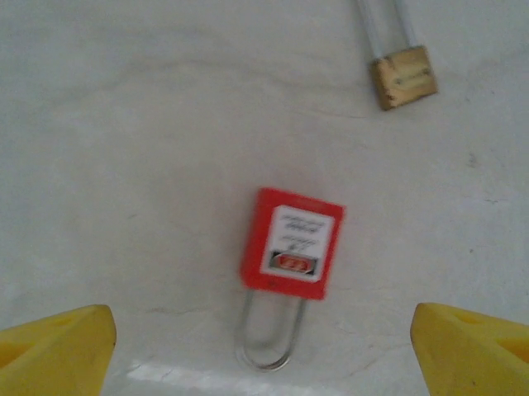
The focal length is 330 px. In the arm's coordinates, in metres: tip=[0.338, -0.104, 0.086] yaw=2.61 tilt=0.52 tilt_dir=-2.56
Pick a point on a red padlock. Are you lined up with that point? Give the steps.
Red padlock: pixel (287, 260)
Going straight down, the gripper lands at: (228, 272)
Offset right in the image ≈ 0.023 m
Offset up in the image ≈ 0.008 m
Image right, in the arm's axes = (cos(yaw), sin(yaw)) = (cos(2.61), sin(2.61)) = (-0.862, 0.507)
Image up, in the arm's axes = (-sin(yaw), cos(yaw)) = (-0.507, -0.862)
Move = offset right × image right + offset up × image up = 0.023 × (-0.862, 0.507) + 0.008 × (-0.507, -0.862) = (-0.024, 0.005) m
Goal = tip + move = (0.338, -0.104) + (-0.024, 0.005) = (0.314, -0.099) m
Distance to move = √((-0.024)² + 0.005²) = 0.025 m
Lined up (within 0.02 m)? 0.025 ≥ 0.02, so no
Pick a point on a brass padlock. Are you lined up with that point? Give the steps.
Brass padlock: pixel (402, 76)
Going straight down, the gripper lands at: (228, 272)
Offset right in the image ≈ 0.085 m
Offset up in the image ≈ 0.095 m
Image right, in the arm's axes = (cos(yaw), sin(yaw)) = (cos(2.61), sin(2.61)) = (-0.862, 0.507)
Image up, in the arm's axes = (-sin(yaw), cos(yaw)) = (-0.507, -0.862)
Move = offset right × image right + offset up × image up = 0.085 × (-0.862, 0.507) + 0.095 × (-0.507, -0.862) = (-0.121, -0.039) m
Goal = tip + move = (0.338, -0.104) + (-0.121, -0.039) = (0.217, -0.143) m
Distance to move = √((-0.121)² + (-0.039)²) = 0.127 m
Lined up (within 0.02 m)? 0.127 ≥ 0.02, so no
